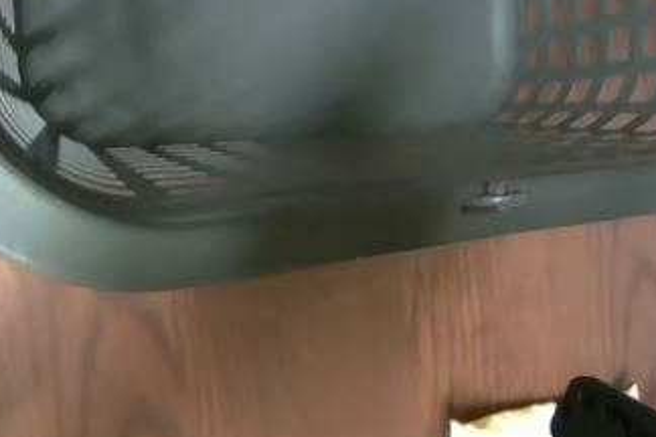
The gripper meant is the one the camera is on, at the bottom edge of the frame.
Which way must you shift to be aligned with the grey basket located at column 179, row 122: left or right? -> left
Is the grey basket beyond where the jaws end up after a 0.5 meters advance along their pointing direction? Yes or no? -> no
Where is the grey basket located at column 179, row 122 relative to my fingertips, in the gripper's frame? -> left: 0.033 meters, down: 0.075 meters, forward: 0.321 meters
